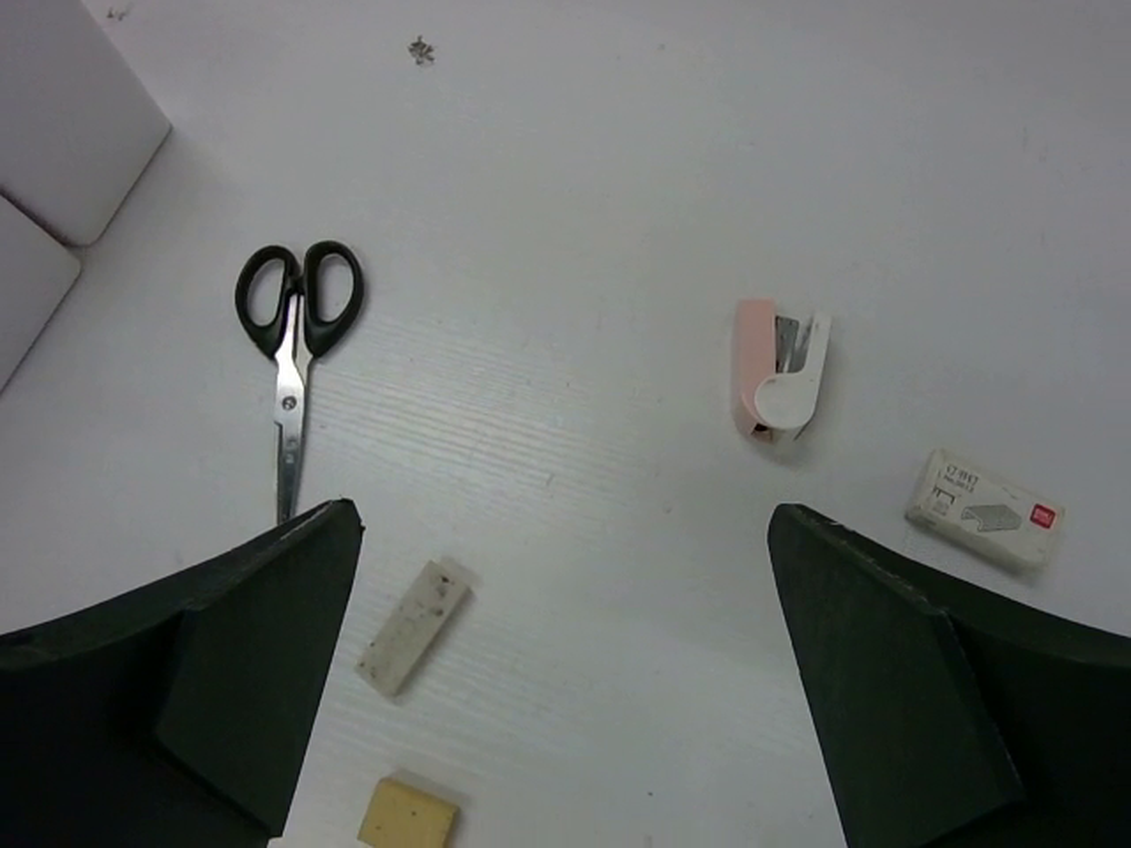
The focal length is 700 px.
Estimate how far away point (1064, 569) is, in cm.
29.0
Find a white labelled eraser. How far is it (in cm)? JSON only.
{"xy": [967, 504], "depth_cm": 28.6}
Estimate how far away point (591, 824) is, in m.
0.267
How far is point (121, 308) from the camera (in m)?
0.355
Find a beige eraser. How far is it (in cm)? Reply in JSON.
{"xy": [407, 817], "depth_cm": 26.2}
